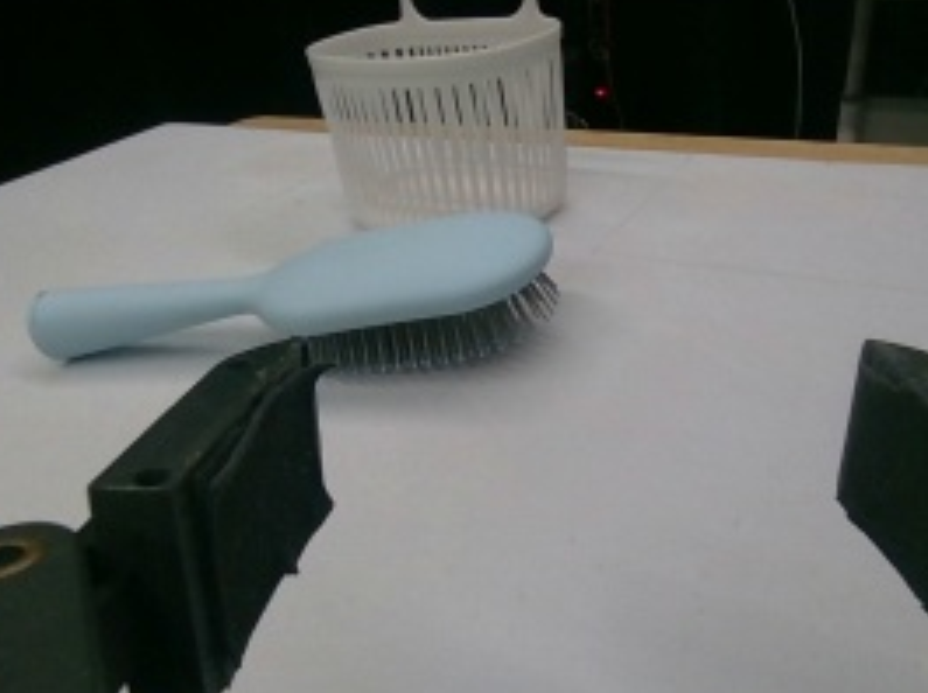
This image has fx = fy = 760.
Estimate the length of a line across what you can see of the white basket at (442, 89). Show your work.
True size ≈ 12.1 cm
Opposite edges: (318, 92), (563, 77)
Size in pixels = √((563 − 318)² + (92 − 77)²) = 245 px
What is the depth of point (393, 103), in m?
0.35
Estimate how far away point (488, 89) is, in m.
0.35
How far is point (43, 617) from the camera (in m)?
0.06
